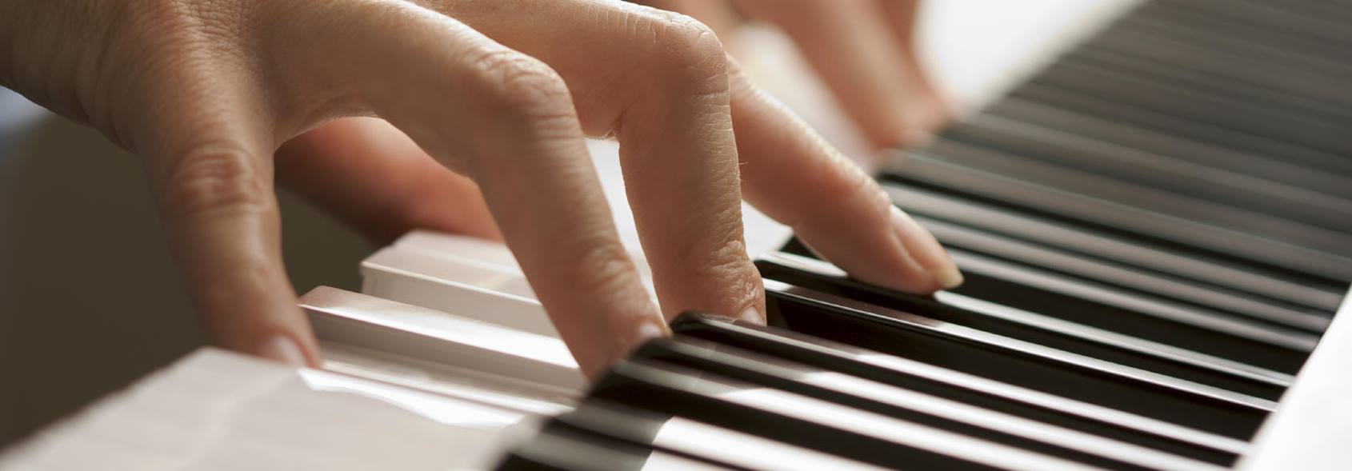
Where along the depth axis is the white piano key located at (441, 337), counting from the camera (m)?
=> 0.268 m
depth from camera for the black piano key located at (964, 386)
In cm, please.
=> 25.5 cm
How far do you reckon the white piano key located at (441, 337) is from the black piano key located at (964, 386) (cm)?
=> 7.8 cm
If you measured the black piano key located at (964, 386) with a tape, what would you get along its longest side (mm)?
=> 82 mm
